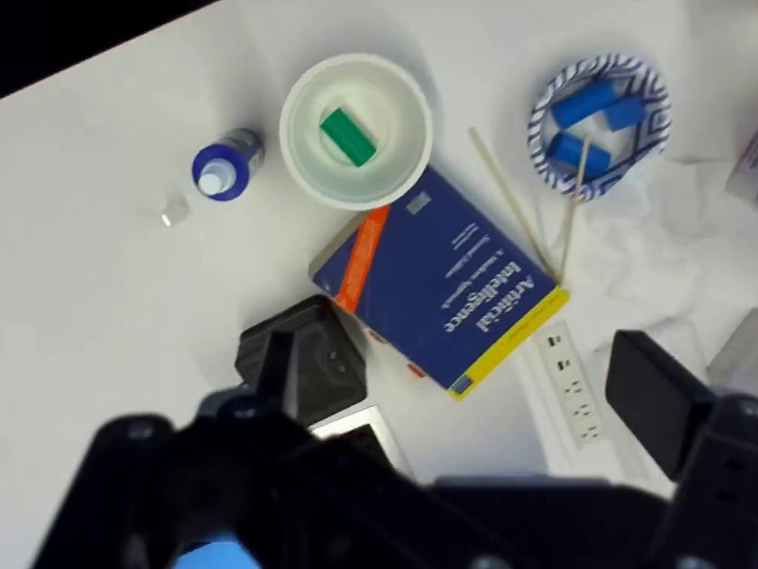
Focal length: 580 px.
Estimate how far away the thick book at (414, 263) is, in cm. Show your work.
Physical size ≈ 24.3 cm
Edges: (362, 215), (510, 352)
Size in pixels = √((510 − 362)² + (352 − 215)²) = 202 px
Distance from the camera = focal length × physical size / size in pixels = 580 × 24.3 / 202 = 69.8 cm
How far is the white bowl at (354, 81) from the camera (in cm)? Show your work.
Physical size ≈ 15.5 cm
Edges: (356, 54), (356, 209)
Size in pixels = 209 − 54 = 155 px
Distance from the camera = focal length × physical size / size in pixels = 580 × 15.5 / 155 = 58.0 cm
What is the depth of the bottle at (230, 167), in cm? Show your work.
Physical size ≈ 4.8 cm
Edges: (214, 142), (245, 189)
Size in pixels = √((245 − 214)² + (189 − 142)²) = 56 px
Distance from the camera = focal length × physical size / size in pixels = 580 × 4.8 / 56 = 49.7 cm
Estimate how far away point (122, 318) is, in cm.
70.6
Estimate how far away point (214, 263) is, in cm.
68.7
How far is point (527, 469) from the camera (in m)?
0.81
